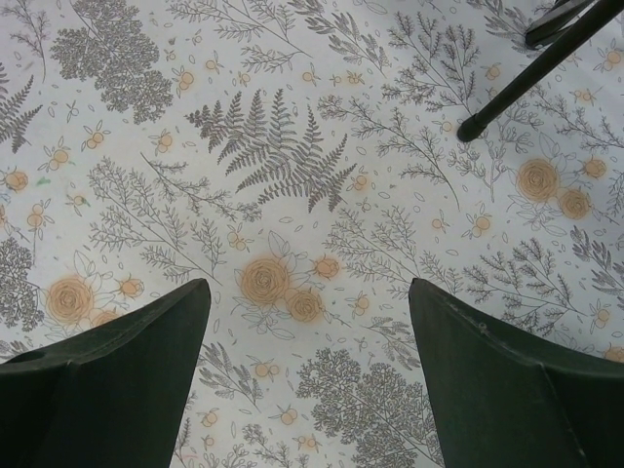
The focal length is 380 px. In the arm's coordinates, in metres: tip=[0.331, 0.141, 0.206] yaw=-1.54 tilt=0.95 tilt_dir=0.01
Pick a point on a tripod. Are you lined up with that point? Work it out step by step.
Tripod: at (544, 31)
Going straight down, the gripper lands at: (304, 277)
Error right in the image ≈ 0.206 m
Error up in the image ≈ 0.211 m
Image right, in the arm's axes = (cos(yaw), sin(yaw)) = (cos(-1.54), sin(-1.54)) = (0.031, -1.000)
Image up, in the arm's axes = (-sin(yaw), cos(yaw)) = (1.000, 0.031)
Move = error right · image right + error up · image up = 0.206 · (0.031, -1.000) + 0.211 · (1.000, 0.031) = (0.217, -0.199) m
New position = tip + move = (0.331, 0.141) + (0.217, -0.199) = (0.548, -0.058) m
Length of the move = √(0.217² + (-0.199)²) = 0.294 m
Lined up (within 0.02 m)? 0.294 ≥ 0.02, so no
